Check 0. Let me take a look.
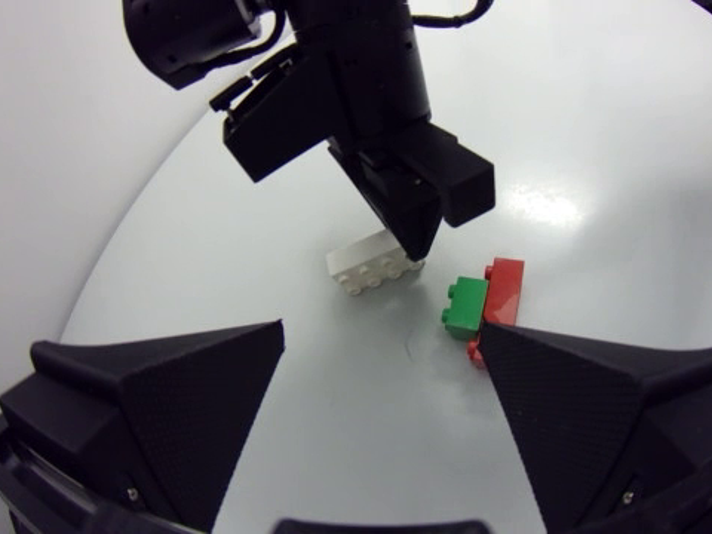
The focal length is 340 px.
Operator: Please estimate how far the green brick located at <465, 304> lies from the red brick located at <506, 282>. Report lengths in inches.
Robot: Roughly 1.1 inches.
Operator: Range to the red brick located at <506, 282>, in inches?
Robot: Its depth is about 7.1 inches.
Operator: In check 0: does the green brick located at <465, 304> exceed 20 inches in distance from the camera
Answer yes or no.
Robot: no
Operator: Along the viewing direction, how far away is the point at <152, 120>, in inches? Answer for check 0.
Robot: Close to 19.8 inches.
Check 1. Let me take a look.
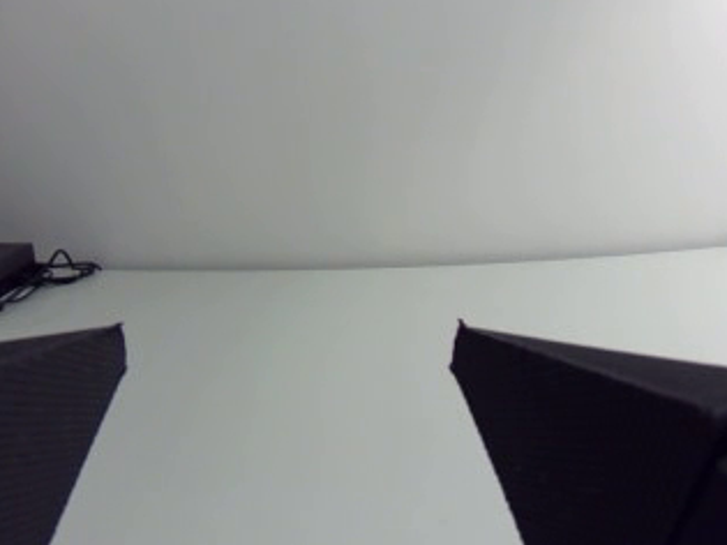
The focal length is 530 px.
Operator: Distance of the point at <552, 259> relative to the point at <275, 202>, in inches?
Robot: Roughly 18.2 inches in a straight line.
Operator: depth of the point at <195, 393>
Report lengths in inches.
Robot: Around 17.9 inches.
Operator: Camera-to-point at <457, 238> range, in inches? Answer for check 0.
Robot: Looks like 9.5 inches.
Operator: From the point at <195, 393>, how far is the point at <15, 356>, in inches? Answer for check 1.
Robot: Roughly 16.4 inches in a straight line.
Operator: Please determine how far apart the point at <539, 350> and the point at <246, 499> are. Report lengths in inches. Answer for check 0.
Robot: Around 9.6 inches.
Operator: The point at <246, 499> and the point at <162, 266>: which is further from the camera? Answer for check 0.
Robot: Looks like the point at <162, 266>.
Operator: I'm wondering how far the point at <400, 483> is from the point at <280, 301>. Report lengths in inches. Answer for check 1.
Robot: It comes to 15.0 inches.
